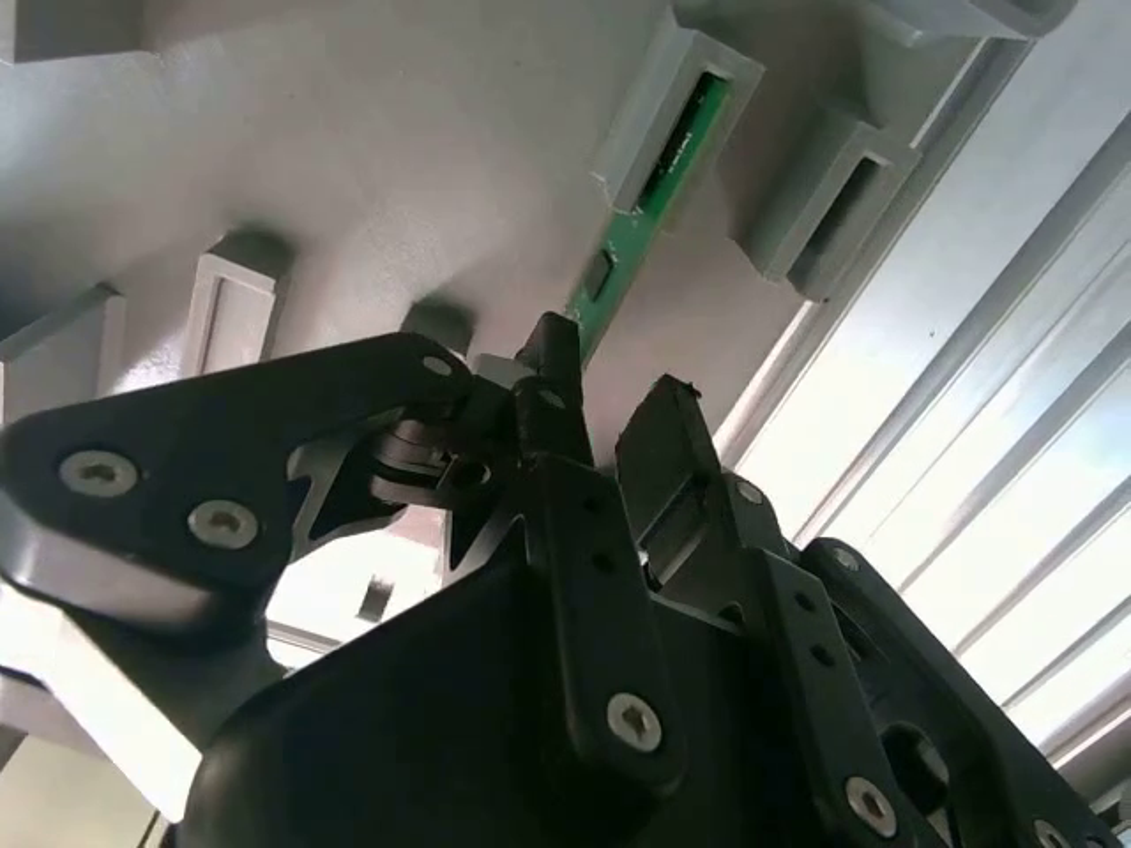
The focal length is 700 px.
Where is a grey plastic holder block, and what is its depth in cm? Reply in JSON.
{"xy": [831, 198], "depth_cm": 14.1}
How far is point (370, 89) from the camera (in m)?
0.151
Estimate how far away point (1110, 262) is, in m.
0.174
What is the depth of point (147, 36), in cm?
14.5
